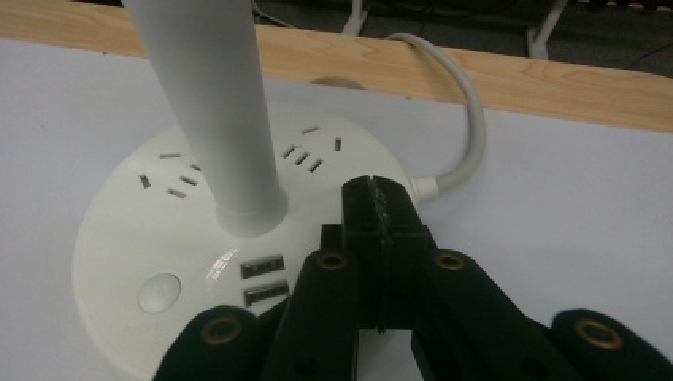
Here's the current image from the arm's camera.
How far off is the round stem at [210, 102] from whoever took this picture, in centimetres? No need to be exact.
~7 centimetres
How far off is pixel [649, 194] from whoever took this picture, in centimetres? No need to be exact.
~17 centimetres
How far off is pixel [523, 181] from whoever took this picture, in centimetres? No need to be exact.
~17 centimetres
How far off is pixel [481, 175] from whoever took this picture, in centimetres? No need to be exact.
~17 centimetres
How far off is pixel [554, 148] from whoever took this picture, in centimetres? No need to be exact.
~18 centimetres
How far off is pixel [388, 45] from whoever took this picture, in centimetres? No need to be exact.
~28 centimetres
